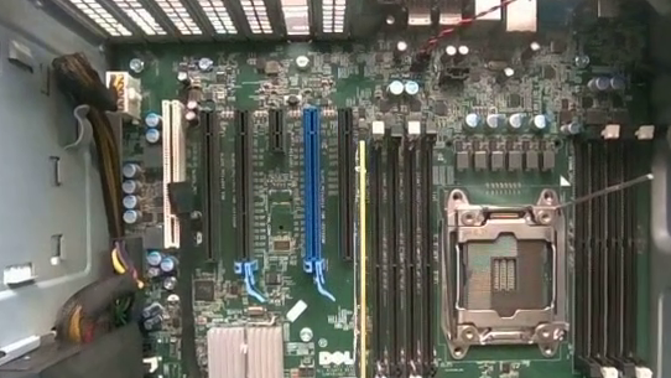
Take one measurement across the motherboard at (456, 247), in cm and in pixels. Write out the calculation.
True size ≈ 30.6 cm
Opposite edges: (145, 262), (647, 238)
Size in the image = sqrt((647 - 145)^2 + (262 - 238)^2) = 503 px
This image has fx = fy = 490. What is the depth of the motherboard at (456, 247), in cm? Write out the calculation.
Distance = focal length * true size / size in the image = 490 * 30.6 / 503 = 29.8 cm
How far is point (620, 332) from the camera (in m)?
0.30
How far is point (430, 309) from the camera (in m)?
0.29
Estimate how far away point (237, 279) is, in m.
0.30
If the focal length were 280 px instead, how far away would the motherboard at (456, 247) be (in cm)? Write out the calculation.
Distance = focal length * true size / size in the image = 280 * 30.6 / 503 = 17.0 cm
